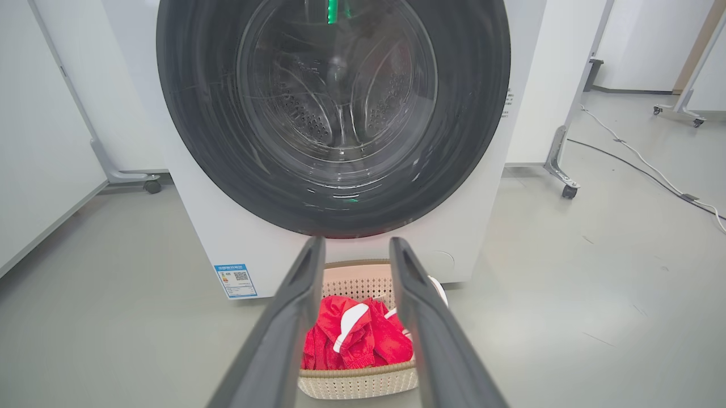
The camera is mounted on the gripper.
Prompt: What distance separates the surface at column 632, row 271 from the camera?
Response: In this image, the depth of the surface at column 632, row 271 is roughly 713 mm.

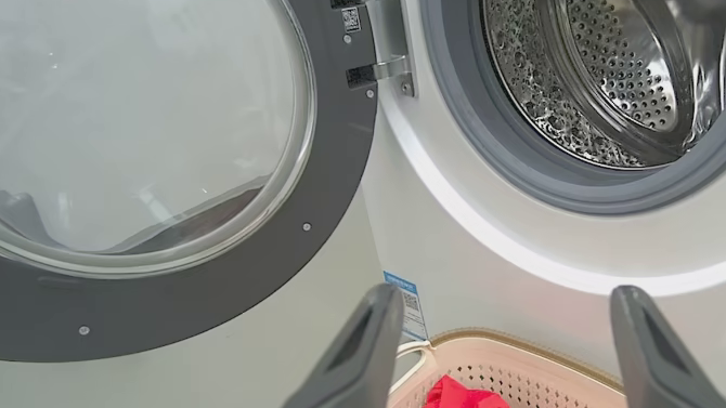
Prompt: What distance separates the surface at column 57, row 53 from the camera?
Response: In this image, the depth of the surface at column 57, row 53 is roughly 382 mm.

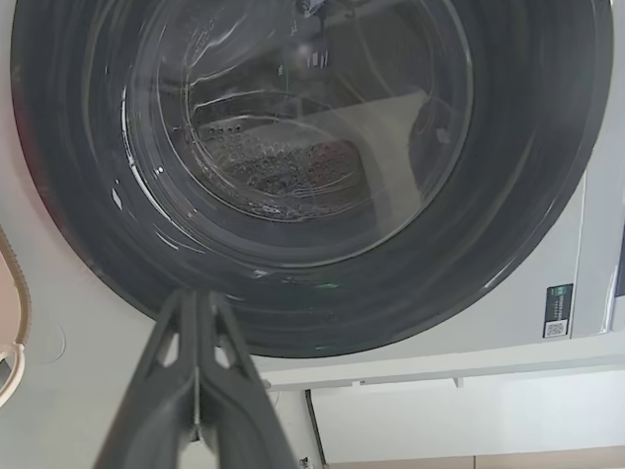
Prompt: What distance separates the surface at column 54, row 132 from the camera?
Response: In this image, the depth of the surface at column 54, row 132 is roughly 364 mm.

